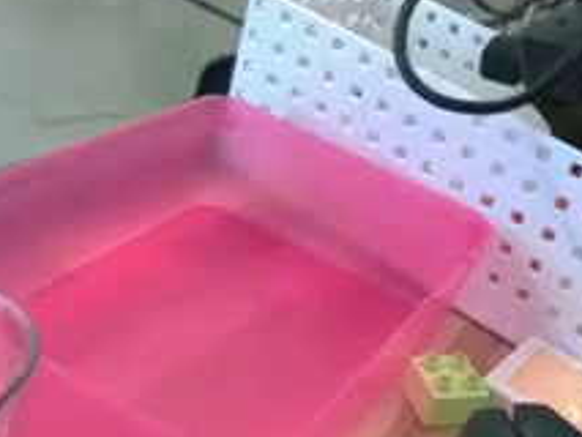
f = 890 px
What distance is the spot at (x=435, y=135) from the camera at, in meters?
0.499 m
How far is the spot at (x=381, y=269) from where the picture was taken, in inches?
20.6 in
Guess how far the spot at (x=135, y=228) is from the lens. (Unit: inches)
20.1 in
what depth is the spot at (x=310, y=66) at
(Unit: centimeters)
54.3 cm
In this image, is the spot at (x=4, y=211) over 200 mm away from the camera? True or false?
True
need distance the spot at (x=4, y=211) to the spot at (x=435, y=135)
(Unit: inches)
8.9 in
